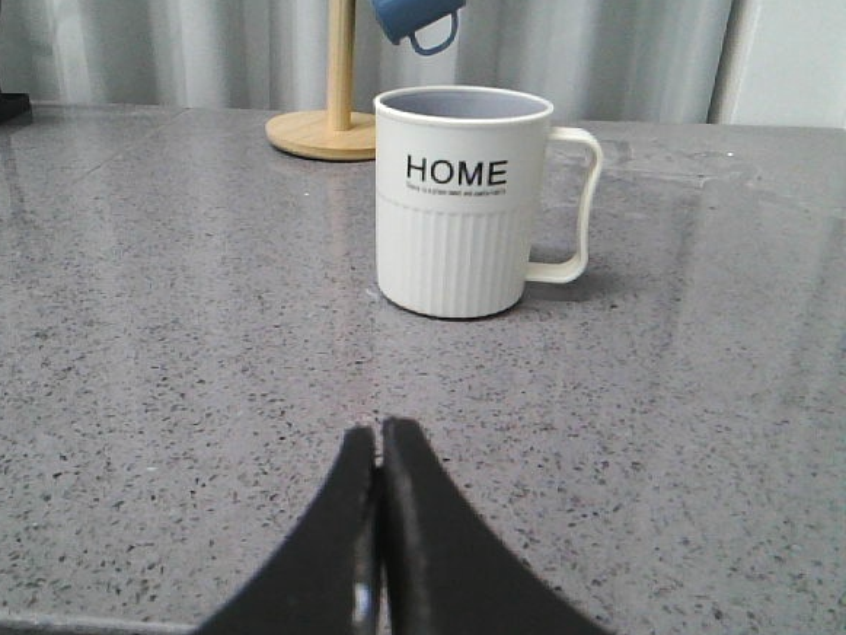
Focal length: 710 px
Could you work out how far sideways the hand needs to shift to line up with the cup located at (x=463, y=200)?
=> About 0.036 meters right.
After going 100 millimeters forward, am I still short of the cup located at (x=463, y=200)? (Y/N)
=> Y
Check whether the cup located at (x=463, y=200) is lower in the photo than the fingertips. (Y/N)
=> N.
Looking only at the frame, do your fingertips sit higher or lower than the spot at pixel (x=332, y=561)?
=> The fingertips are higher in the frame.
